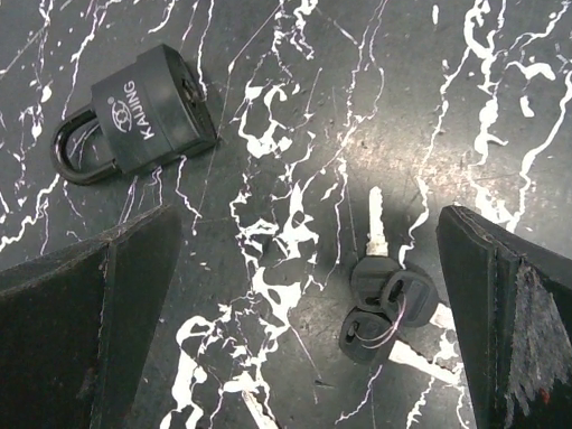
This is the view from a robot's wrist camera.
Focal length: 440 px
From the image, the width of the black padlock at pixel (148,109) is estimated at 2.0 inches.
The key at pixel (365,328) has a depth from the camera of 8.8 inches.
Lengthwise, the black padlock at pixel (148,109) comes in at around 3.5 inches.
